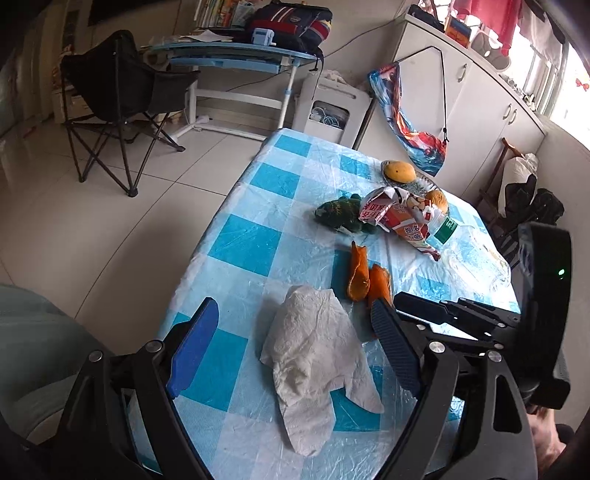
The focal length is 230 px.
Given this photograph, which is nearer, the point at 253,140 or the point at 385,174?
the point at 385,174

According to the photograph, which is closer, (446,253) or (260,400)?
(260,400)

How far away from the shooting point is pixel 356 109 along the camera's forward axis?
100.0 centimetres

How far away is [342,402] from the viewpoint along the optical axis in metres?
0.129

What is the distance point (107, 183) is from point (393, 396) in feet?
3.932

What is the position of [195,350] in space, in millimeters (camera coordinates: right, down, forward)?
(-41, 46, 80)

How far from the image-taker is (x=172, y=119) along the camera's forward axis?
47.36 inches

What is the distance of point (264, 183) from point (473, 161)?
1.409 m

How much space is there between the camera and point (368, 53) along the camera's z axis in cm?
91.2

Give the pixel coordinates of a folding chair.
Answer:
(118,96)

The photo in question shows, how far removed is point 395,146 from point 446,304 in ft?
3.855

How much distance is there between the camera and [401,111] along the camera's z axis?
93.1 cm

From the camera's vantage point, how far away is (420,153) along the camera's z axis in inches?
40.17

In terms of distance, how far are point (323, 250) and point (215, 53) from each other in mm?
1063

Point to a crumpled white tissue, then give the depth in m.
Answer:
(313, 351), 0.137 m

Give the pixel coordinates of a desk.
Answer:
(236, 55)

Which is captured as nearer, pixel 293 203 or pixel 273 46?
pixel 293 203

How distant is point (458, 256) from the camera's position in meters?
0.280

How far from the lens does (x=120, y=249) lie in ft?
1.973

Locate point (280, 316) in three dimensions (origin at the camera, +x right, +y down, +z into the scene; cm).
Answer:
(-0.9, 5.2, 14.9)

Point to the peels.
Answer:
[360, 273]
